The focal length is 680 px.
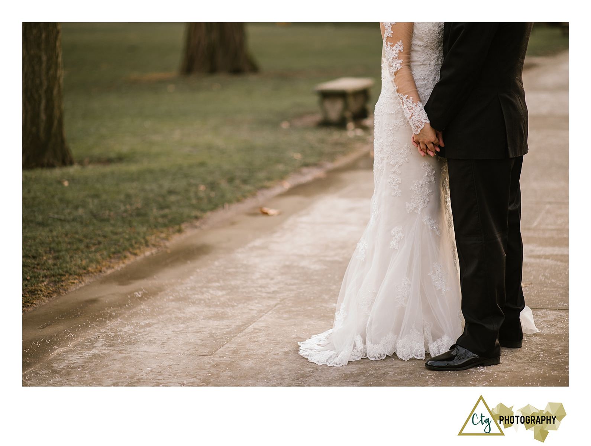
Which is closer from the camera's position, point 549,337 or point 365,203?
point 549,337

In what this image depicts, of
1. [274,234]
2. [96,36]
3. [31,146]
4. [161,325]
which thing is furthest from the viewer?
[96,36]

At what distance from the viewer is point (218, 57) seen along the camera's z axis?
19.9 meters

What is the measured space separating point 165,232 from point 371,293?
2853mm

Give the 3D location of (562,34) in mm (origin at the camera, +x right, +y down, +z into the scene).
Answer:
(10244, -7219, 26031)

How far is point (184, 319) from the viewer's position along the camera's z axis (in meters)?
4.09

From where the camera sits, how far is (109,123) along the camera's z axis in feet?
39.3

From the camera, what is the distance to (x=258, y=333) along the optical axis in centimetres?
383

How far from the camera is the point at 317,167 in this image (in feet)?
28.1

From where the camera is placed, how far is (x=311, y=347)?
355 cm

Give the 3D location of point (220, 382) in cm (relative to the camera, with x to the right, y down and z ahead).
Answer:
(-36, 76, 324)

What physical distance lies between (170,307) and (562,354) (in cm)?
231

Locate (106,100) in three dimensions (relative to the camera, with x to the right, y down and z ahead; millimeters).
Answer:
(-4116, -2676, 14828)

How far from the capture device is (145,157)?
9062 mm

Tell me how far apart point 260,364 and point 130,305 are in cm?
129

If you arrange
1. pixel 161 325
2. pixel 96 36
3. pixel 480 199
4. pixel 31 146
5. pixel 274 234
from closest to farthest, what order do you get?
pixel 480 199 → pixel 161 325 → pixel 274 234 → pixel 31 146 → pixel 96 36

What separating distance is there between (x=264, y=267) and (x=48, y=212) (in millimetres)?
2550

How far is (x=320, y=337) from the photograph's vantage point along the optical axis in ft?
12.0

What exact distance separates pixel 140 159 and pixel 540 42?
1864cm

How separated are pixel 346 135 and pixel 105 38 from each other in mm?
21108

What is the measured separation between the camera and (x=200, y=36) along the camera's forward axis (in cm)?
1964

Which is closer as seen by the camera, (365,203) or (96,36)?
(365,203)

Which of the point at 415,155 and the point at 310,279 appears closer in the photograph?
the point at 415,155
